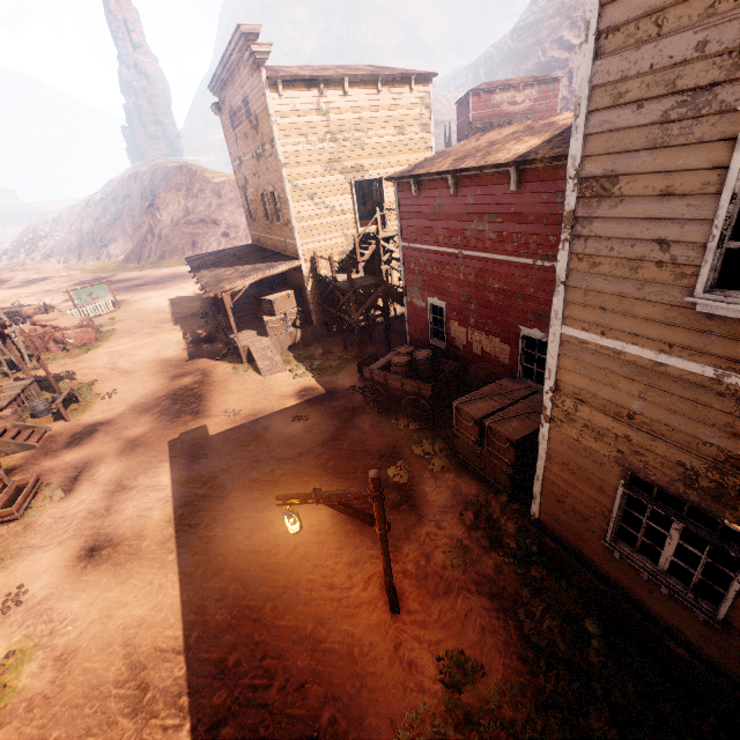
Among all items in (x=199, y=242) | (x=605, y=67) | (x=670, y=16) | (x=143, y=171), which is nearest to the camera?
(x=670, y=16)

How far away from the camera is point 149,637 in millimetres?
7094

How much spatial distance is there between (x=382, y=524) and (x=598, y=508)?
10.9 ft

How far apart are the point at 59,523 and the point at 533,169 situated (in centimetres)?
1479

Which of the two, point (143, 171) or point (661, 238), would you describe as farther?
point (143, 171)

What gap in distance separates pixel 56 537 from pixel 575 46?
8803cm

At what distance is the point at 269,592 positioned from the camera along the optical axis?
7.59 m

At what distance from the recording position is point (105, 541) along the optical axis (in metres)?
9.32

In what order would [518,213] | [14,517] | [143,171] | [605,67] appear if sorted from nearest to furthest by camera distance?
[605,67] → [518,213] → [14,517] → [143,171]

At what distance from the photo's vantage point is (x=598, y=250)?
4410mm

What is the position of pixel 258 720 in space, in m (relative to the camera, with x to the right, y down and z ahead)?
(-1.74, 5.47, 5.77)

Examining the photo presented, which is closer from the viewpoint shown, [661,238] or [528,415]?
[661,238]

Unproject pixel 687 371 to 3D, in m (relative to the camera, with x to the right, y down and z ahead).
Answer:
(3.43, 0.02, 4.00)

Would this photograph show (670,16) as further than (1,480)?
No

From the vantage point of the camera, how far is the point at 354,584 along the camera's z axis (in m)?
7.52

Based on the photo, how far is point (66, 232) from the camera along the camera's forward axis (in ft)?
222

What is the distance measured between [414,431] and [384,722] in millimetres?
7045

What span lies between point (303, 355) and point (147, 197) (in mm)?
63964

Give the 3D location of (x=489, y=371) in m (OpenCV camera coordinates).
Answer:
(3.64, 0.05, 11.27)

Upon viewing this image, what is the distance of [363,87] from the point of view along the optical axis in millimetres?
16141

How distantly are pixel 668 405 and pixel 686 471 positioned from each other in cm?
83

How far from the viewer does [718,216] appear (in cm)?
335

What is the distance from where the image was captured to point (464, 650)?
20.5 feet
